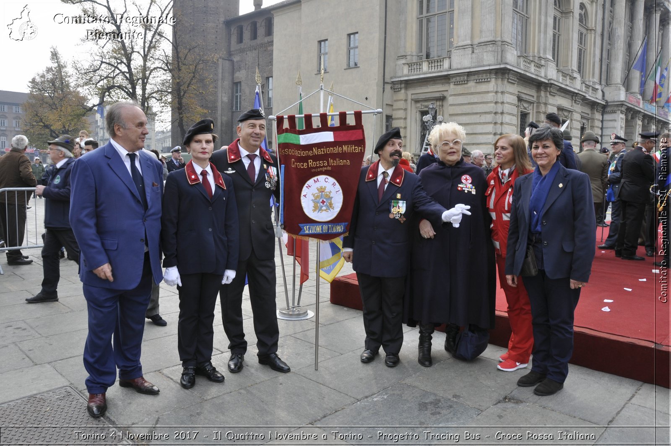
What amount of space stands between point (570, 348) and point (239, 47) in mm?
40095

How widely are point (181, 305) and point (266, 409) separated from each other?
1082mm

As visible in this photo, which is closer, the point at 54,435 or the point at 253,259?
the point at 54,435

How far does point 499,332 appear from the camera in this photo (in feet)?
16.1

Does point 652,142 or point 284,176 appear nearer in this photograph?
point 284,176

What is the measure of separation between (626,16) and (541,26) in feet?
48.5

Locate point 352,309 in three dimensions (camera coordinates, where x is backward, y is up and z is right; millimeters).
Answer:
(-6305, -1076, 216)

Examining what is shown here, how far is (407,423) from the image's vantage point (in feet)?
11.0

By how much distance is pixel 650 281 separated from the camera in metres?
6.45

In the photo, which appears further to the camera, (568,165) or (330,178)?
(568,165)

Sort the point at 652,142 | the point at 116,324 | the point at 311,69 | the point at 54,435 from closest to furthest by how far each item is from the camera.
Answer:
the point at 54,435, the point at 116,324, the point at 652,142, the point at 311,69

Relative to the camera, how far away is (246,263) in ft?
14.1

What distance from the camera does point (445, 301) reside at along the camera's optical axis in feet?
14.6

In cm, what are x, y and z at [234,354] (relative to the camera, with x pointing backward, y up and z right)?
(-432, -111, -86)

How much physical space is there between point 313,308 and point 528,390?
10.1 ft

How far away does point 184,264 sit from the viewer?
3.89 metres

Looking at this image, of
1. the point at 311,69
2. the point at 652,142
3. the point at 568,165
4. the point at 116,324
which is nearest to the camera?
the point at 116,324

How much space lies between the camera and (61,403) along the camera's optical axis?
11.7ft

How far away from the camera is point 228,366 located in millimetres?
4258

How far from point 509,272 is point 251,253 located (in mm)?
2110

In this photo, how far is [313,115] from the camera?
435cm

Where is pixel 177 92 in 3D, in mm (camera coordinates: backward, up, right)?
(-30016, 7670, -9315)

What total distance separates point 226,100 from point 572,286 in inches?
1565
